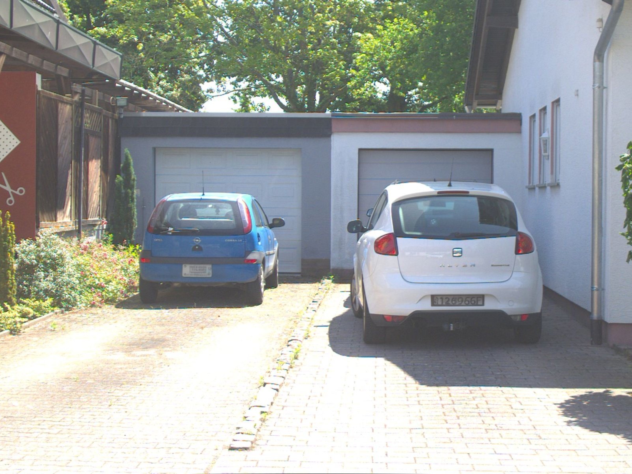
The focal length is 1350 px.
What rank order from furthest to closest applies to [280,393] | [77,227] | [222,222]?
[77,227], [222,222], [280,393]

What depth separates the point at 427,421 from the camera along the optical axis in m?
9.38

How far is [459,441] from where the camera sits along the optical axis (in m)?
8.51

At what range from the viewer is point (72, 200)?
18.5 m

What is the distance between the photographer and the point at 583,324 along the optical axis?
1529 cm

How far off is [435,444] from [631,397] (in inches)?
102

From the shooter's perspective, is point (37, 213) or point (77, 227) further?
point (77, 227)

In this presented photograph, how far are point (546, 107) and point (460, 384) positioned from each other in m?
9.67

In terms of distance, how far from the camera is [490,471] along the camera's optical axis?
7.59 meters

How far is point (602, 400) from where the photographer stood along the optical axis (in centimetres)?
1022

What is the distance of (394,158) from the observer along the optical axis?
73.8 feet

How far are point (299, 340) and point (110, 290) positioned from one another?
4.77m

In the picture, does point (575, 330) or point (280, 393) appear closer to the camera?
point (280, 393)

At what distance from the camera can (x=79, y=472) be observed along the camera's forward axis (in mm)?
7613

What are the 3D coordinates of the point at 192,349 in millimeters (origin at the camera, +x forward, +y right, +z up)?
(13153, -1199, -1090)

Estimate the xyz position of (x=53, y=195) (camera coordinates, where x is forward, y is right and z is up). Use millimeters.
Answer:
(17574, -3413, 532)

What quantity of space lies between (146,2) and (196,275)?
32.8 meters

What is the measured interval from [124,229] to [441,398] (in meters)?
12.0

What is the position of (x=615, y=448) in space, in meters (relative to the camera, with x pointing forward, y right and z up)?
(8.46, 1.87, -1.31)

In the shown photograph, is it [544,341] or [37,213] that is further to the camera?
[37,213]

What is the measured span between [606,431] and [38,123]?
409 inches

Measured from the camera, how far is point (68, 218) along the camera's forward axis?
1833 cm

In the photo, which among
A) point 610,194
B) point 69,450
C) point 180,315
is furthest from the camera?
point 180,315
